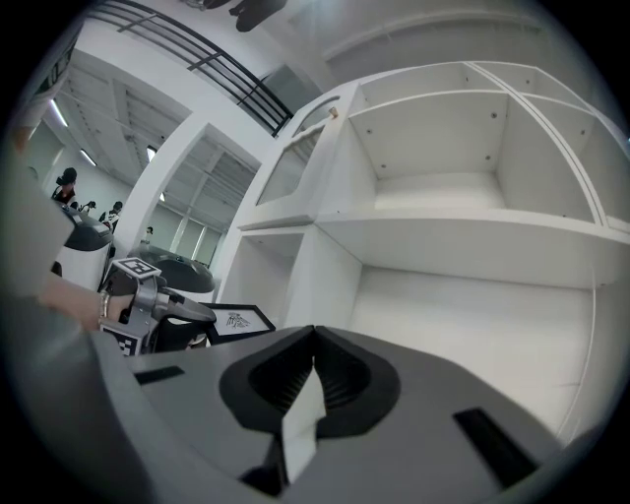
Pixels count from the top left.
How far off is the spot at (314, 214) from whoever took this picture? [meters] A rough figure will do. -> 0.22 meters
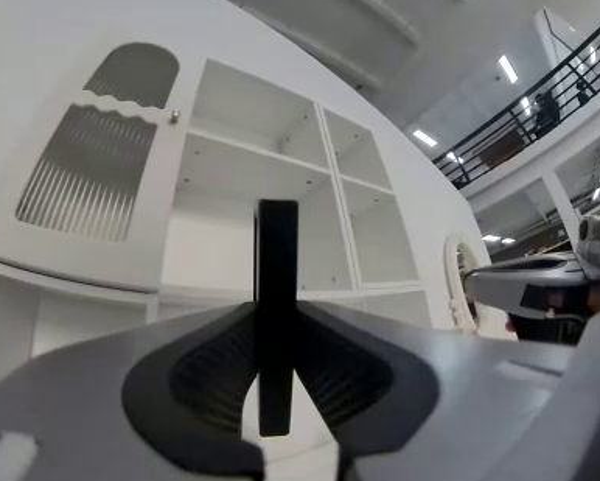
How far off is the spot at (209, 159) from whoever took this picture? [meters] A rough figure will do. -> 0.50 meters
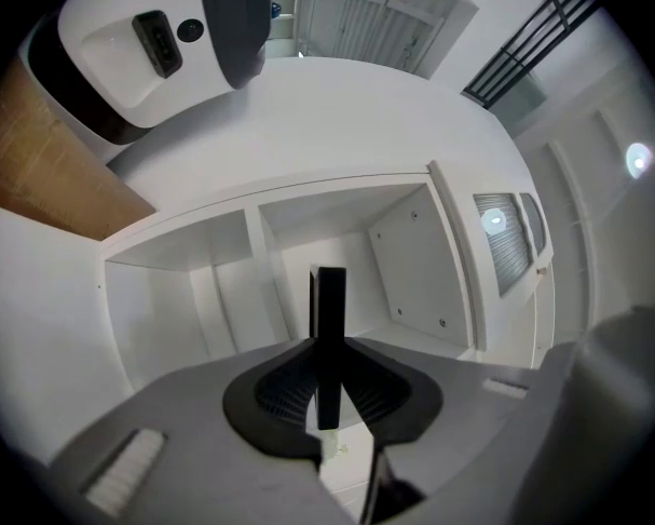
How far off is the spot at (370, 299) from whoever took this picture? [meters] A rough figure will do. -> 0.41 meters
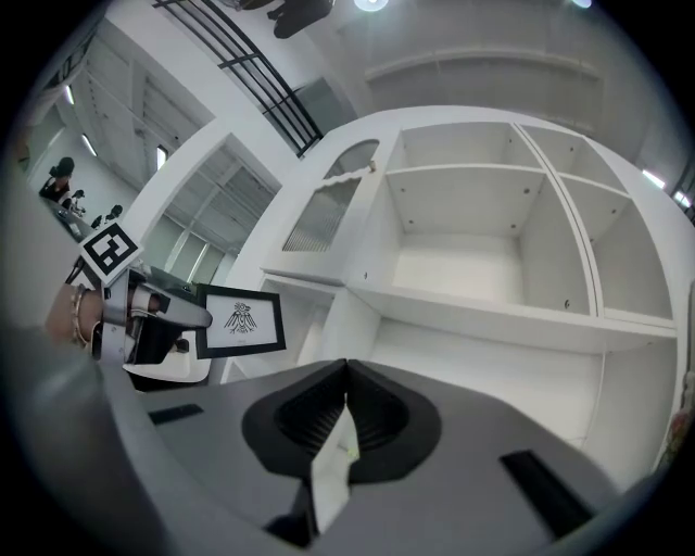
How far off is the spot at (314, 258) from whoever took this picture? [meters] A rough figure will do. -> 0.33 meters
